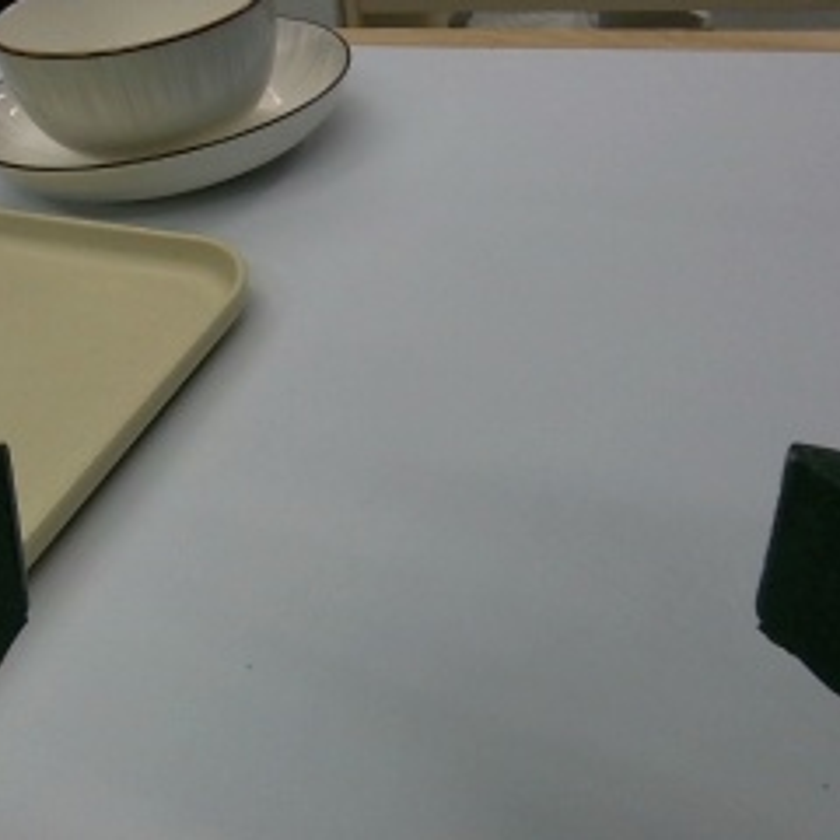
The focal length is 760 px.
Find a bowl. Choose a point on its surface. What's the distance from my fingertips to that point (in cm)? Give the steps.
Where the fingertips would meet: at (380, 478), depth ~ 11.2 cm
Bowl: at (127, 71), depth ~ 26.7 cm
Ahead = object depth - fingertip depth = 26.7 - 11.2 = 15.5 cm
Right of the fingertips ~ -7.6 cm
Down from the fingertips ~ -13.2 cm
Total distance = sqrt(ahead**2 + right**2 + down**2) = sqrt(15.5**2 + (-7.6)**2 + (-13.2)**2) = 21.7 cm
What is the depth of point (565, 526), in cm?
17.9
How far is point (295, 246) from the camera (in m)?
0.285
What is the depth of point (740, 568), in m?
0.165
